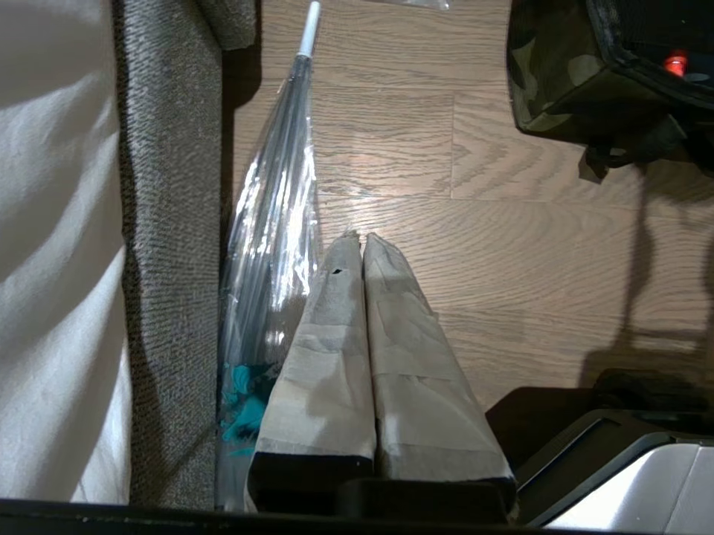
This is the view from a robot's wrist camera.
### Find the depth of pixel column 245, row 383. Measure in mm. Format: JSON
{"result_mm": 499}

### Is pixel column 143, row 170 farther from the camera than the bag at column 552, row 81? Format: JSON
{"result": false}

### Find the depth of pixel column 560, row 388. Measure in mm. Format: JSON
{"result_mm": 619}

